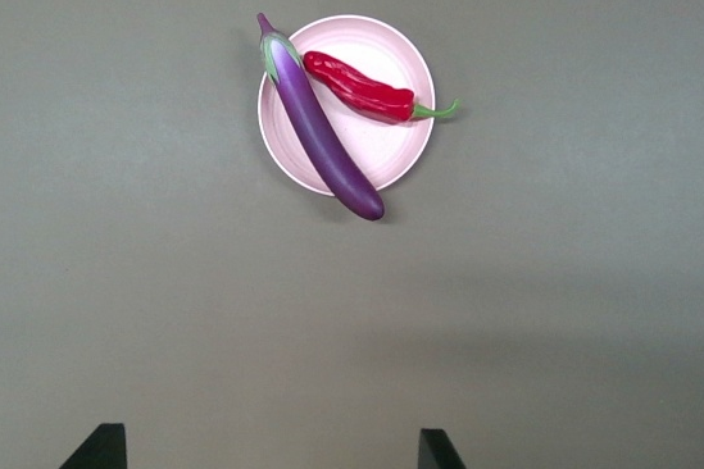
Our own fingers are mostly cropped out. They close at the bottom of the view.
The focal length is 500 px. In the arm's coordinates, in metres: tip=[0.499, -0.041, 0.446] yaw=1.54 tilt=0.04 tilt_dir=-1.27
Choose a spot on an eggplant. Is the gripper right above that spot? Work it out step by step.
Eggplant: at (330, 158)
Where the gripper would land: (311, 282)
Gap right in the picture: about 0.025 m
Gap up in the picture: about 0.142 m
Picture right, in the arm's axes = (cos(yaw), sin(yaw)) = (cos(1.54), sin(1.54)) = (0.031, 1.000)
Picture up, in the arm's axes = (-sin(yaw), cos(yaw)) = (-1.000, 0.031)
Move = gap right * picture right + gap up * picture up = 0.025 * (0.031, 1.000) + 0.142 * (-1.000, 0.031) = (-0.141, 0.029) m
Goal = tip + move = (0.499, -0.041) + (-0.141, 0.029) = (0.358, -0.012) m
Distance to move = sqrt((-0.141)^2 + 0.029^2) = 0.144 m
Lined up (within 0.02 m)? 0.144 >= 0.02, so no
